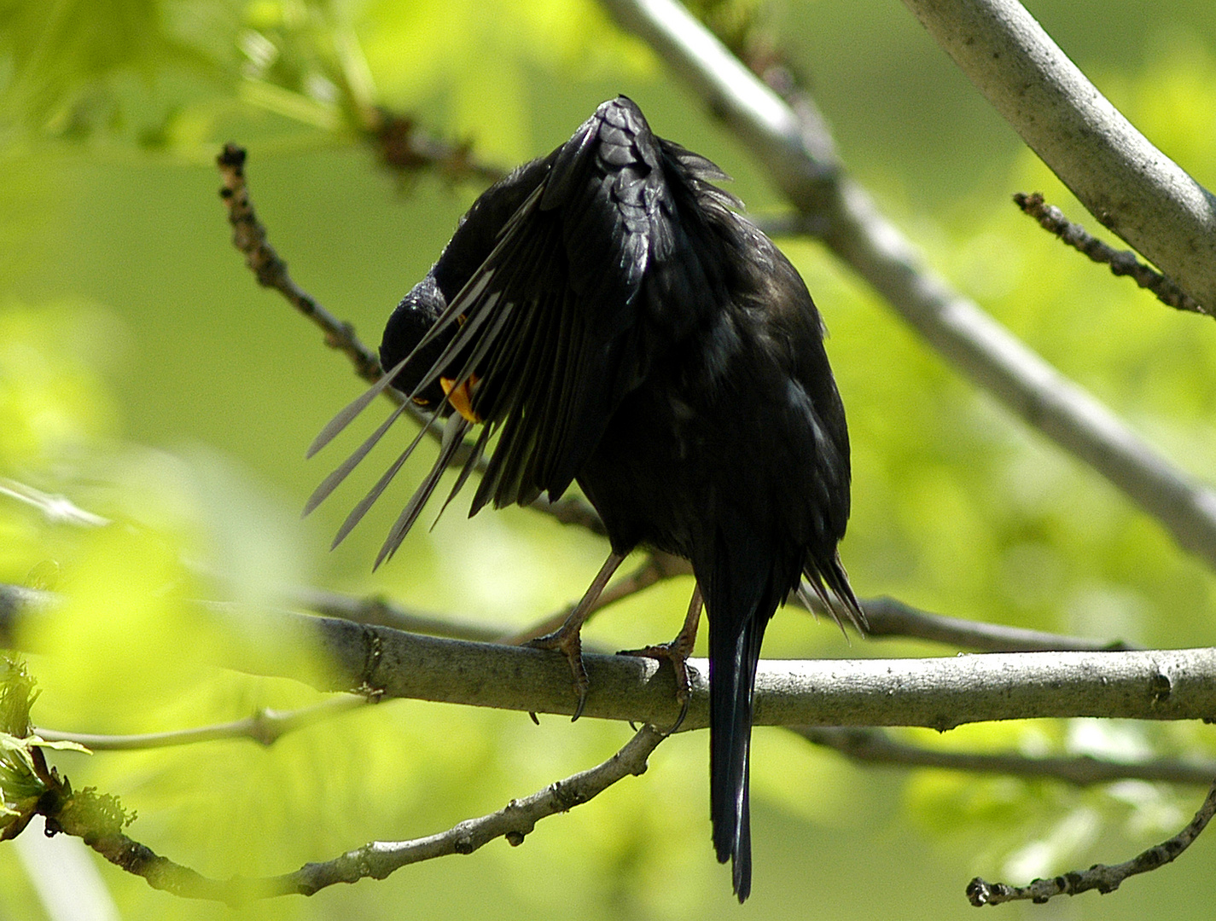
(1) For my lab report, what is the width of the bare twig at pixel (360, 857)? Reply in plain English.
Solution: roughly 0.7 centimeters
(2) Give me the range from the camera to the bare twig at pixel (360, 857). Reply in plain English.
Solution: I'd estimate 46.9 centimeters.
